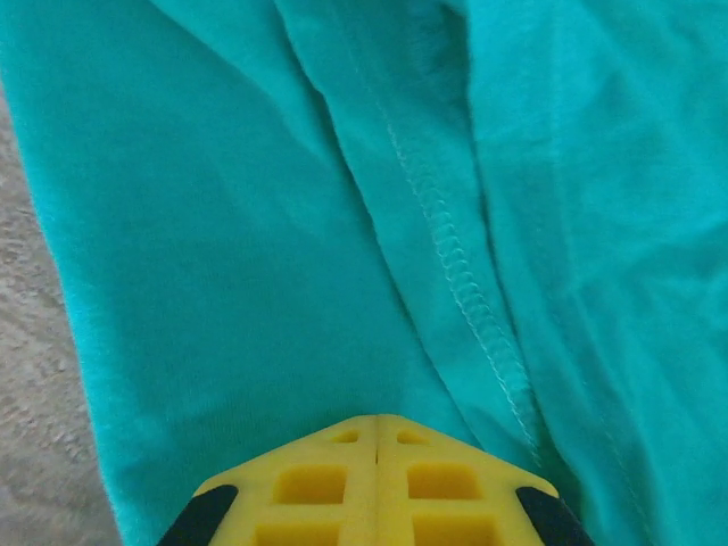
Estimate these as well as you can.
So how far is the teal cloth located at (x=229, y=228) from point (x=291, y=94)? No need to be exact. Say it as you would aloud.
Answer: three centimetres
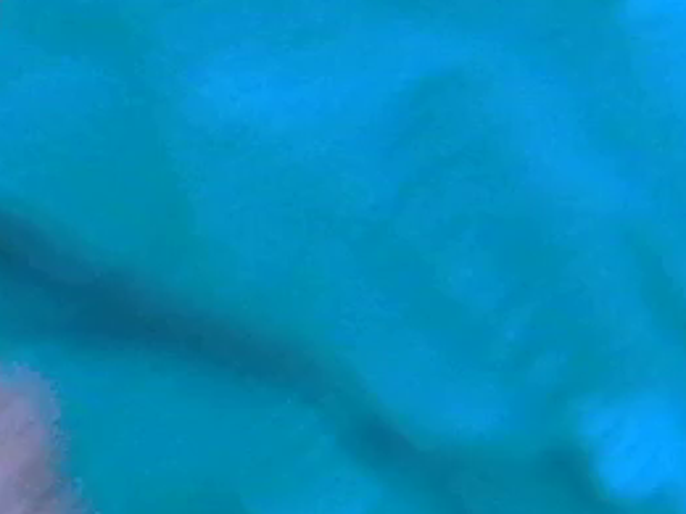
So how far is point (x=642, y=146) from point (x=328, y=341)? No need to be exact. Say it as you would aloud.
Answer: four centimetres
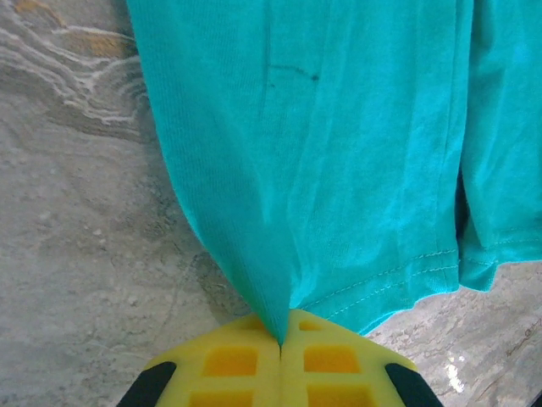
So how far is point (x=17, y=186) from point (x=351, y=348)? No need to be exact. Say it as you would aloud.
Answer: eight centimetres
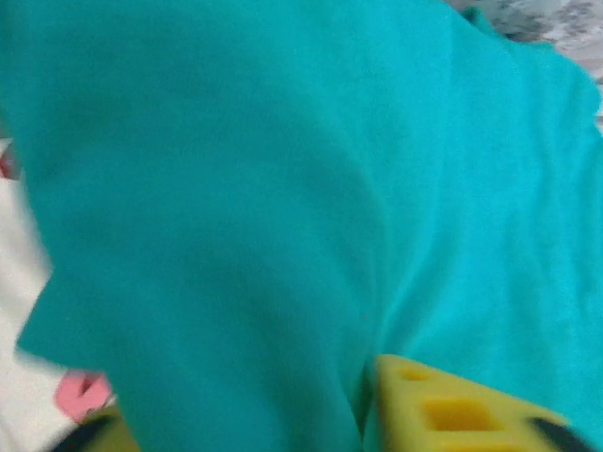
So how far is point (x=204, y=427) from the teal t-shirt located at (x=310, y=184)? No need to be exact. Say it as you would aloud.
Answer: five centimetres
